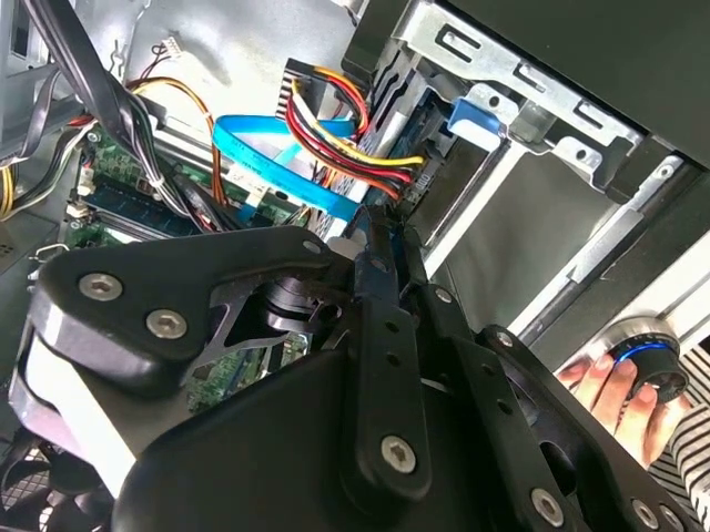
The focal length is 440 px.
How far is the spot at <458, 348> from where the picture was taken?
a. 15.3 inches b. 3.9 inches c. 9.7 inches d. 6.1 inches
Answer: b
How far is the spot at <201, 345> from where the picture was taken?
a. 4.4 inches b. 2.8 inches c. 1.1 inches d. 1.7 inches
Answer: b
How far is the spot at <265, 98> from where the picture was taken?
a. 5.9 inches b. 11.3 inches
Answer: b
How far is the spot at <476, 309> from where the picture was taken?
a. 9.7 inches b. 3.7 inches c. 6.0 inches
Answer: a
